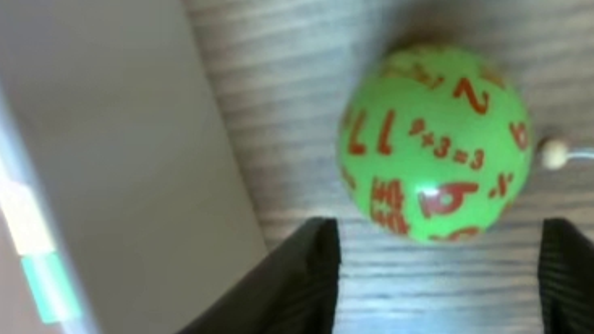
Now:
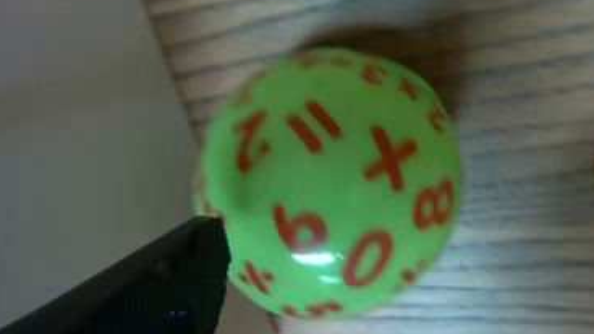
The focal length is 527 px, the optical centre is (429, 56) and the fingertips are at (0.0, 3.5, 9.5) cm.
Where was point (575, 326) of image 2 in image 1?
[524, 277]
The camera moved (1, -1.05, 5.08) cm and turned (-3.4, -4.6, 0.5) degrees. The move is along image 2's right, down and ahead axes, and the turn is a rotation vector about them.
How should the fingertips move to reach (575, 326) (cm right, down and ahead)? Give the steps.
In image 1: (524, 277)
Lens distortion: small
Corrected for the turn = (524, 277) rotated by (3.4, 4.6, -0.5) degrees = (568, 244)
Parallax in y = 244 - 326 = -82 px
Pixels from centre = 244 - 56 = 188 px
Depth = (focal length × move down - pixels from centre × move ahead) / parallax = (527 × (-1.05) - 188 × 5.08) / (-82) = (-553.35 - 955.04) / (-82) = -1508.39 / (-82) = 18.4 cm
Right of the camera = (x - centre x) × depth / focal length = (575 - 429) × 18.4 / 527 = 5.1 cm
Down from the camera = (y - centre y) × depth / focal length = (326 - 56) × 18.4 / 527 = 9.4 cm
Offset = (right, down, depth) - fingertips = (5.1, 9.4, 18.4) - (0.0, 3.5, 9.5) = (5.1, 5.9, 8.9) cm
Would closing now pinch that exact spot? no
